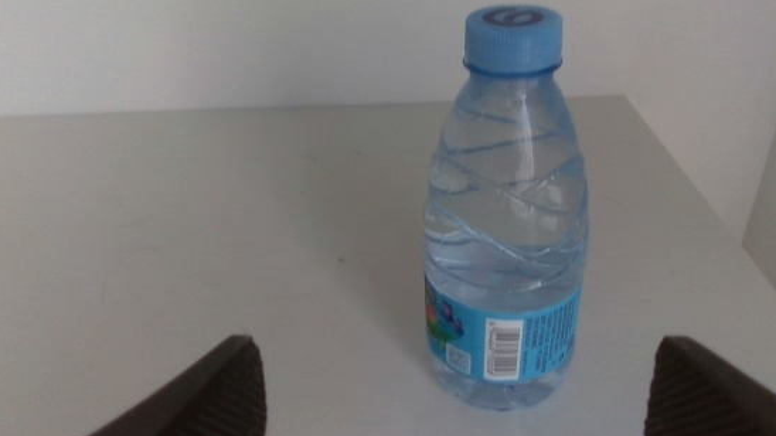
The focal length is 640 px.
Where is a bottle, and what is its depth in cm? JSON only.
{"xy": [507, 188], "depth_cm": 21.2}
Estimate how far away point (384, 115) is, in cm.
54.8
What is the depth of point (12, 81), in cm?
53.4
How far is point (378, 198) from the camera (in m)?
0.428
